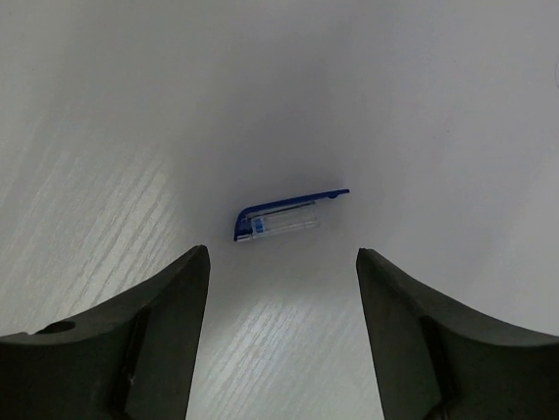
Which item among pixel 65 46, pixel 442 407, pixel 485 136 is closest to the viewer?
pixel 442 407

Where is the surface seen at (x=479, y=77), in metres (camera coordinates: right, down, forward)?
(0.087, -0.058, 0.161)

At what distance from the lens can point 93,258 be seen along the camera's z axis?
15.8cm

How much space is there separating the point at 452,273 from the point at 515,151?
62 millimetres

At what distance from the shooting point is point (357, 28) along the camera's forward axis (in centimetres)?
15.3

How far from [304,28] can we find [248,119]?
0.042m

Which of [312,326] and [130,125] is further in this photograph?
[312,326]

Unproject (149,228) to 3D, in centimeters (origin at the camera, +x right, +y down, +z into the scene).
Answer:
(-5.3, 0.7, 15.8)

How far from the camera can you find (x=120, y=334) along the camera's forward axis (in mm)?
70

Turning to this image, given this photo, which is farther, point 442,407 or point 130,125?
point 130,125

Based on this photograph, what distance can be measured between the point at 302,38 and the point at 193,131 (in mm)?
57

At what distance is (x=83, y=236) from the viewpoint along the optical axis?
156 millimetres

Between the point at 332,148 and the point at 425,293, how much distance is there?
8.1 centimetres

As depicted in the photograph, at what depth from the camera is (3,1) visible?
139 mm

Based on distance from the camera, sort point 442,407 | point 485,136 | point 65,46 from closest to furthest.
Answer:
point 442,407
point 65,46
point 485,136

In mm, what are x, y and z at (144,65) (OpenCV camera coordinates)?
(-52, -55, 147)

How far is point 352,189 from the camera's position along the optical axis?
0.164 metres

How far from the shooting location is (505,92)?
16.3 centimetres

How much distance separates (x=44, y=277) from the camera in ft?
0.515

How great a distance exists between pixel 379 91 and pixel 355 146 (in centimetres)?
2.5

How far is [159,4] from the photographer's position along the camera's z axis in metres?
0.144

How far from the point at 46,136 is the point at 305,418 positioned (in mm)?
166

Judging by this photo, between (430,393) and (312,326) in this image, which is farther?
(312,326)
